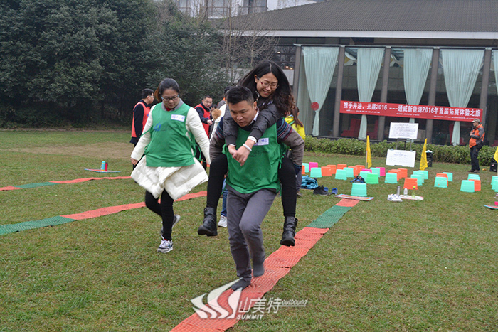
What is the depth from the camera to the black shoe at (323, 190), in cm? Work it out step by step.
Edges: (313, 193), (331, 193)
Physical size across the view ~ 36.8 cm
Size in the image = 331 - 313 = 18 px
Focal length ~ 450 px
Depth = focal length * physical size / size in the image = 450 * 36.8 / 18 = 920.0 cm
